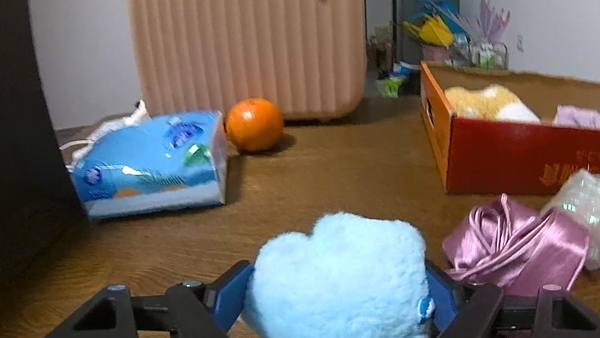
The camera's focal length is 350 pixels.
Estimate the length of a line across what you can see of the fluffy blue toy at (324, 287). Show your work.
Real size ≈ 6.9 cm
Edges: (248, 287), (428, 287)
Apparent size = 428 - 248 = 180 px
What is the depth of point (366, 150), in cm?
37.2
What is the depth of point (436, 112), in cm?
32.3
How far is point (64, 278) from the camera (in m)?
0.203
